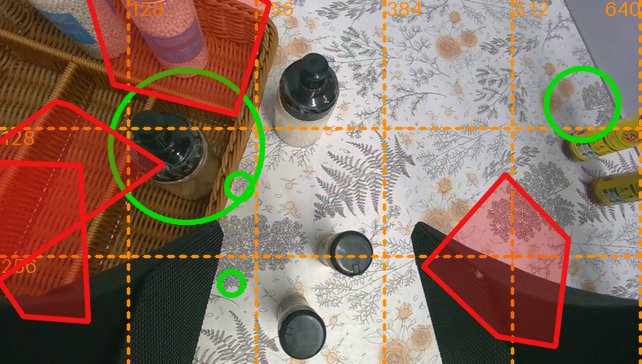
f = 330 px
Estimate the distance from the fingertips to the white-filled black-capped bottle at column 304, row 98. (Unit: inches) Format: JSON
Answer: {"result_in": 7.3}
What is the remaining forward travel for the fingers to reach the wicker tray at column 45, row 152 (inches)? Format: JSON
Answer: {"result_in": 6.1}
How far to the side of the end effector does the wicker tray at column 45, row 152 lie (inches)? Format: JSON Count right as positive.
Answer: {"right_in": -11.1}
